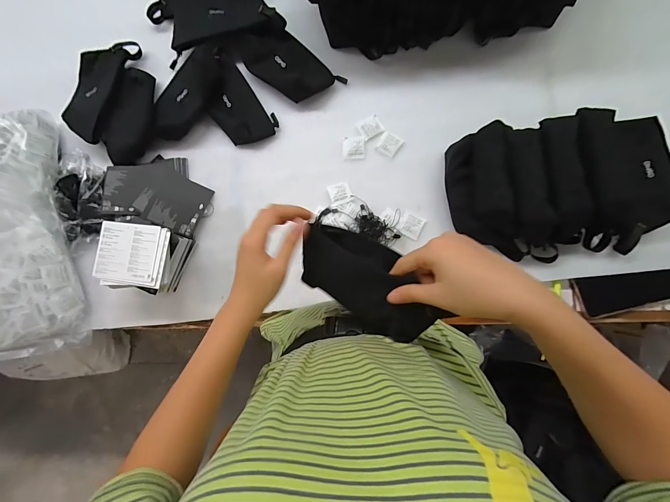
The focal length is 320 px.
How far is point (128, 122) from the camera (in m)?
0.59
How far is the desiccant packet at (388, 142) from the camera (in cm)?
57.4
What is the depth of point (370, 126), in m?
0.58
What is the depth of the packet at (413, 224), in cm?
54.9
